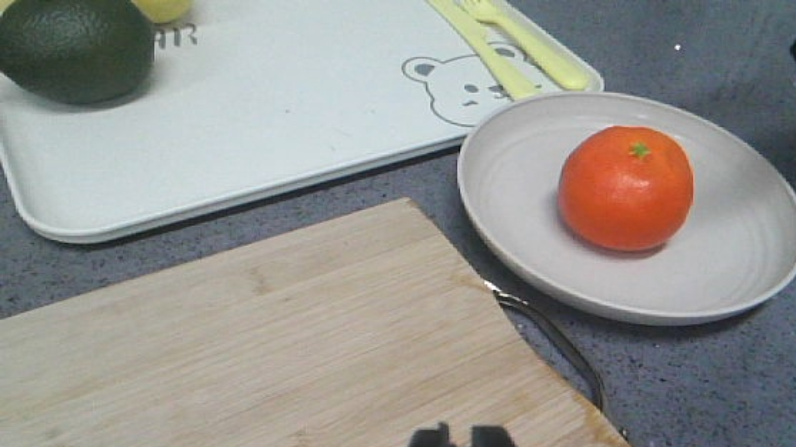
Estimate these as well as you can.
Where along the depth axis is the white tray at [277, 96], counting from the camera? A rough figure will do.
459 mm
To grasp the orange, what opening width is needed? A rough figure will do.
69 mm
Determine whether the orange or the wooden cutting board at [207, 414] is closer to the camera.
The wooden cutting board
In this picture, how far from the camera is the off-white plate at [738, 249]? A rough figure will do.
411 mm
